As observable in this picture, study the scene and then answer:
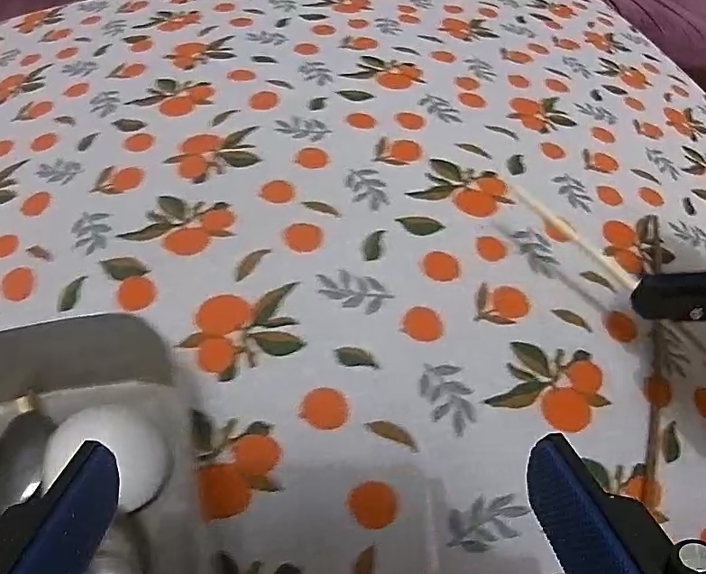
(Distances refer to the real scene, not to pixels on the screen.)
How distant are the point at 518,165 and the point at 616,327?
0.438ft

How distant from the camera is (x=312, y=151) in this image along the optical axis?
352 mm

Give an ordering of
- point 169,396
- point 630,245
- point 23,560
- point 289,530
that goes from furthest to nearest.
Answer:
point 630,245, point 169,396, point 289,530, point 23,560

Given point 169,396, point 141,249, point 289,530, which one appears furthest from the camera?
point 141,249

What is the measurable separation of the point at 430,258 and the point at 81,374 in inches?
7.48

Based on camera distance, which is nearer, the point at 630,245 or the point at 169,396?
the point at 169,396

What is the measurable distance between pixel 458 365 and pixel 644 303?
0.099 metres

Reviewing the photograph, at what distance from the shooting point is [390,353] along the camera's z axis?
0.874 feet

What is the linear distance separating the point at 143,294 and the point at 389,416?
140 mm

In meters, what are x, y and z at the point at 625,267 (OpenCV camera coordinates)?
(0.169, -0.012, 0.314)

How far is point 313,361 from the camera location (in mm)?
260

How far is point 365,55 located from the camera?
0.434 m

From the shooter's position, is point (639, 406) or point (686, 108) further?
point (686, 108)

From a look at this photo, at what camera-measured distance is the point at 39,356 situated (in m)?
0.210

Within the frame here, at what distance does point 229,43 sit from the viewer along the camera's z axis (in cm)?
43.5

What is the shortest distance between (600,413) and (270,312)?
0.573 ft

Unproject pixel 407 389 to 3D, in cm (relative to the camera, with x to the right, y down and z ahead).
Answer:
(2.5, 4.8, 25.5)

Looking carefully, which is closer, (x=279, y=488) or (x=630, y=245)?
(x=279, y=488)

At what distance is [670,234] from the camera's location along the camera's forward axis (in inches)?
13.29

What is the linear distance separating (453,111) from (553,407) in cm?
23.5

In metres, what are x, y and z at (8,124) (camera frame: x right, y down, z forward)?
(-0.266, -0.128, 0.358)

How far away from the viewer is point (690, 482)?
23.1 cm

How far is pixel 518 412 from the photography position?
25.1cm
